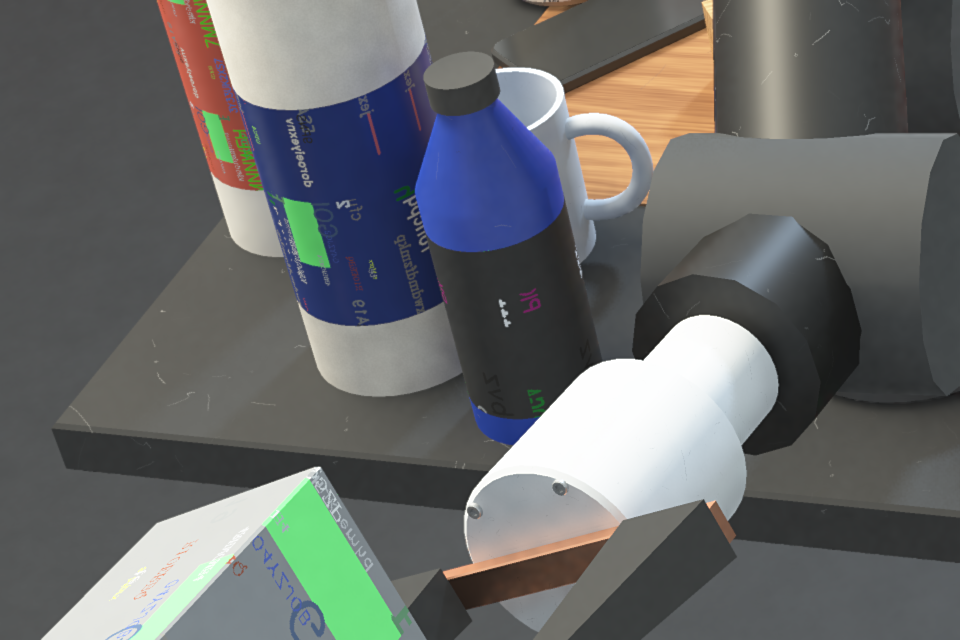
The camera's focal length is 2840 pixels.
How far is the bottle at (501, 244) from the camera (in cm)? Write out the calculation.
Physical size ≈ 6.0 cm
Edges: (433, 262), (570, 227)
Size in the image = sqrt((570 - 433)^2 + (262 - 227)^2) = 141 px
Distance = focal length * physical size / size in the image = 2840 * 6.0 / 141 = 120.9 cm
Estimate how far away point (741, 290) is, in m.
0.882
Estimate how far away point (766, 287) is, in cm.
88.2
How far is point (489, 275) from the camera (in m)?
1.197
